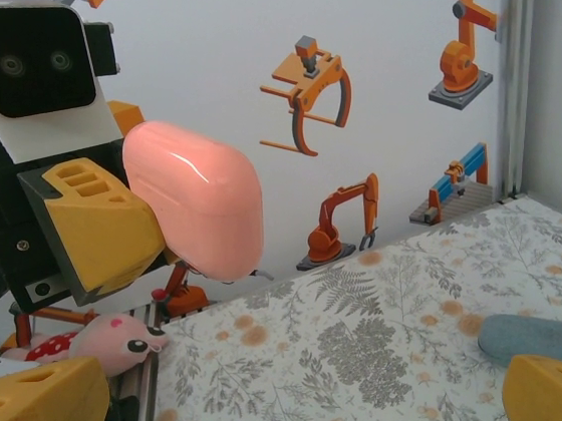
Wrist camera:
Question: What's the overall length of the pink case at (200, 187)? Tell me briefly.
Answer: Around 59 mm long.

Question: What's the distance to the pink case at (200, 187) from the camera position? Tell me briefly.
Answer: It's 107 mm away.

